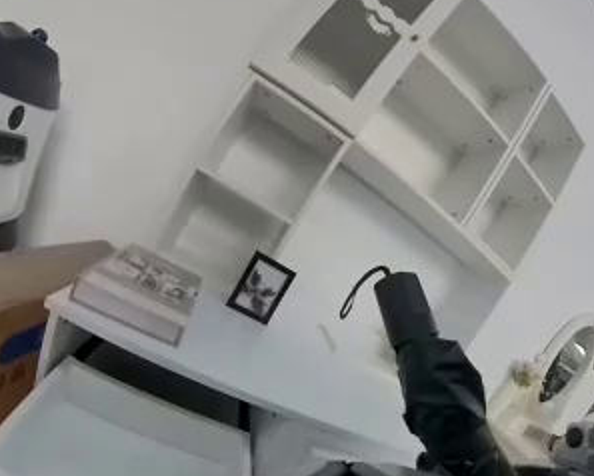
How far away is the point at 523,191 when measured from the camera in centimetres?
97.9

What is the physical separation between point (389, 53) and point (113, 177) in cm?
88.9

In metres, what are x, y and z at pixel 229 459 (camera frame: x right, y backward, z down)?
(-0.149, -0.480, 0.414)

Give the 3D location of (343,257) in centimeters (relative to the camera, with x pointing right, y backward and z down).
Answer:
(16.3, -107.5, 6.5)

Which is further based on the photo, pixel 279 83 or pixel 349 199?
pixel 349 199

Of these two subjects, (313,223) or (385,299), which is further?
(313,223)

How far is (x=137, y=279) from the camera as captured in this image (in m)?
0.509

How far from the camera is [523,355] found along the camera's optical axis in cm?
125.7

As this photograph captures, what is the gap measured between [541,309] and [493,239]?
613 mm

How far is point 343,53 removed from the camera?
0.767 meters

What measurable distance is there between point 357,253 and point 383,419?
2.036 feet

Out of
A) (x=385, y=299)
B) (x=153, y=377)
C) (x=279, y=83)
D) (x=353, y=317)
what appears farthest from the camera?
(x=353, y=317)

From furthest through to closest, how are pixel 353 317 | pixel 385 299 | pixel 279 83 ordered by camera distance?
pixel 353 317 → pixel 279 83 → pixel 385 299

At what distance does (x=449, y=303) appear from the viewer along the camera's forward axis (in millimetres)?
1114

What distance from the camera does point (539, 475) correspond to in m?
0.142

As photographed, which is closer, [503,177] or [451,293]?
[503,177]

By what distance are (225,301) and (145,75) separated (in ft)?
2.558

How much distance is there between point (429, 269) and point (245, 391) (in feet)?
3.076

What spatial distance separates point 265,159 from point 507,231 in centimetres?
94.8

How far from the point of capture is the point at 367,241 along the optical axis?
108.1 centimetres

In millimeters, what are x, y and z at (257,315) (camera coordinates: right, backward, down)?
(-107, -766, 195)

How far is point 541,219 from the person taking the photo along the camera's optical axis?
0.914 meters

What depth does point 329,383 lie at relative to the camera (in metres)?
0.624
